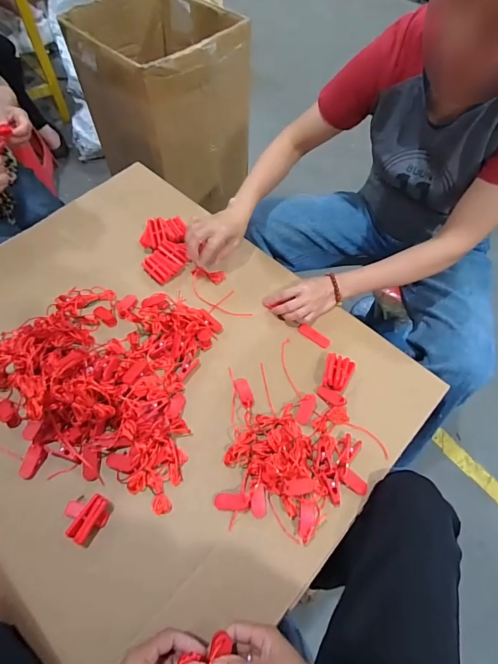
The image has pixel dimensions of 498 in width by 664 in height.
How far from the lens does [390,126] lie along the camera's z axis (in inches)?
25.72

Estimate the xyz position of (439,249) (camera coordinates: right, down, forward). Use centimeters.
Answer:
(32.3, -14.1, 64.0)

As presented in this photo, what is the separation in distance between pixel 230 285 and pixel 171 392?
0.786 feet

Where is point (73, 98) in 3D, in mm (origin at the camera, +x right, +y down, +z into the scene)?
(-791, -1054, 1697)

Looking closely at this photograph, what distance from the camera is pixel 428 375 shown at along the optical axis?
629 millimetres

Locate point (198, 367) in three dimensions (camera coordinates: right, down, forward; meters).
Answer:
(-0.085, 0.061, 0.643)

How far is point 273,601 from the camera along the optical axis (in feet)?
1.600

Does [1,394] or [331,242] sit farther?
[331,242]

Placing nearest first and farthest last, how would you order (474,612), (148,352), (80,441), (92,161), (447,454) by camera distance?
1. (80,441)
2. (148,352)
3. (474,612)
4. (447,454)
5. (92,161)

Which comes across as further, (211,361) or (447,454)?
(447,454)

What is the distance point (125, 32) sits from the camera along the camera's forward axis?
106.3cm

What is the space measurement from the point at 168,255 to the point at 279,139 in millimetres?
312

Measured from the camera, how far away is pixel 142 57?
45.12 inches

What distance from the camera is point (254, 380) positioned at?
0.637m

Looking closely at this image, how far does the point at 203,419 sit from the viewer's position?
598mm

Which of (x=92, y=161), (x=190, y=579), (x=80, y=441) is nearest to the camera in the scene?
(x=190, y=579)

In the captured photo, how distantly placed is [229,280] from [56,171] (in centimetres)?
129.2

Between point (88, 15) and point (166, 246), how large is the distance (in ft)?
2.378

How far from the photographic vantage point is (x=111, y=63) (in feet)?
2.798

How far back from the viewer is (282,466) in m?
0.529

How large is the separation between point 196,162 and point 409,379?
807 mm

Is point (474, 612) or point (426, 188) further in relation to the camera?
point (474, 612)

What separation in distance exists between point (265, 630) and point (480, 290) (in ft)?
2.209
